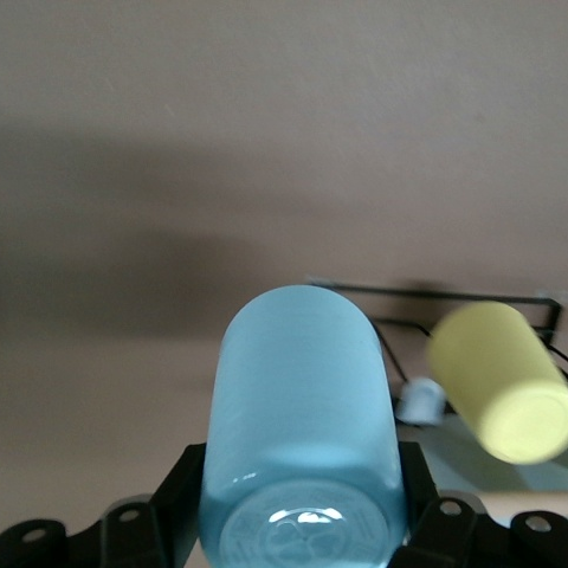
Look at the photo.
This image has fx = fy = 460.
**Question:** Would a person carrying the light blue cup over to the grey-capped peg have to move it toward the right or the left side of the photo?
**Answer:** Right

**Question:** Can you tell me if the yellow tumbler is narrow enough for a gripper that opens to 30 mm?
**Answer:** No

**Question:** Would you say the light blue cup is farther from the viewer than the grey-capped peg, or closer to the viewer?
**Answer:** Closer

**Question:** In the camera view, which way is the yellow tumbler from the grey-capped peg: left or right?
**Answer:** Right

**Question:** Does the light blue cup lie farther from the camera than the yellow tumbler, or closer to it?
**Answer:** Closer

